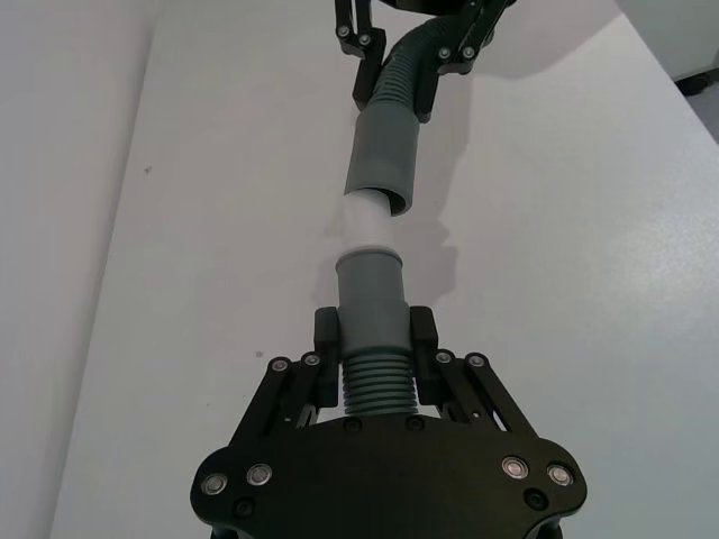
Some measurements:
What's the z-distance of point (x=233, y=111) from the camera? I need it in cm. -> 49.6cm.
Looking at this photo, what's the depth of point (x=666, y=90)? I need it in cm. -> 32.3cm.
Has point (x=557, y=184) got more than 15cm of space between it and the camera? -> Yes.
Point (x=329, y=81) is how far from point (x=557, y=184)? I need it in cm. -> 26.5cm.
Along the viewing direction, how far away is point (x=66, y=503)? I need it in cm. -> 32.9cm.
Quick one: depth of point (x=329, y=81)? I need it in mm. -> 464mm.
